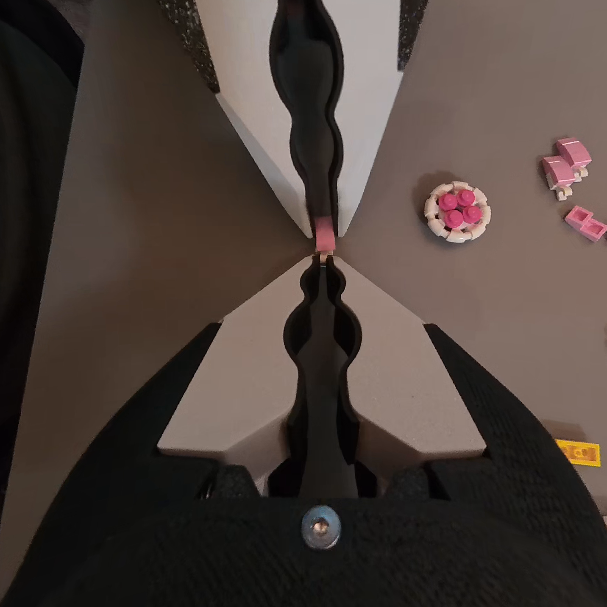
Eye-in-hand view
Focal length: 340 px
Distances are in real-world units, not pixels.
- direct distance the spot at (432, 126)–the spot at (375, 448): 15.6 centimetres
- the spot at (393, 42) → the spot at (445, 3) length: 11.3 centimetres
- depth order the spot at (393, 42) vs the spot at (432, 126) - farther: the spot at (432, 126)
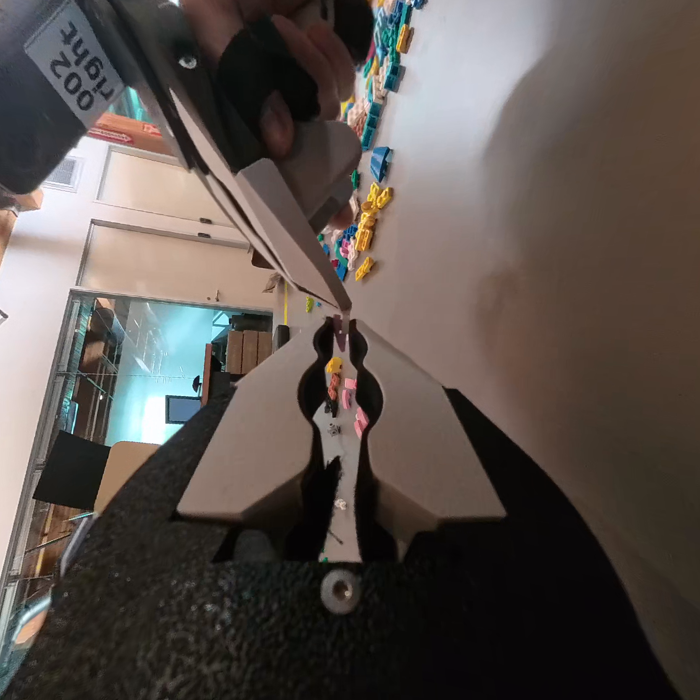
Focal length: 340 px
- direct distance the spot at (228, 427)–the spot at (202, 358): 430.5 centimetres
- the spot at (618, 430) → the spot at (65, 369) length: 456.0 centimetres
- depth order the spot at (618, 430) vs the spot at (507, 387) - farther: the spot at (507, 387)
